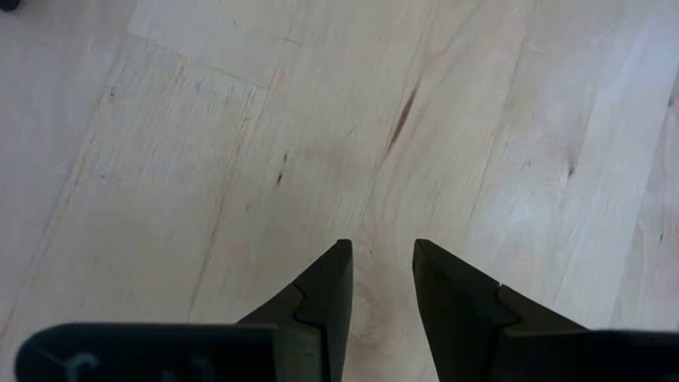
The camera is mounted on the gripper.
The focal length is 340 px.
range to the surface at (333, 325): 66 millimeters
camera depth of the surface at (448, 350): 77 millimeters
depth of the surface at (408, 94): 135 millimeters
viewer distance to the surface at (4, 161): 98 millimeters
how much farther the surface at (249, 20) is than the surface at (313, 287): 46 millimeters
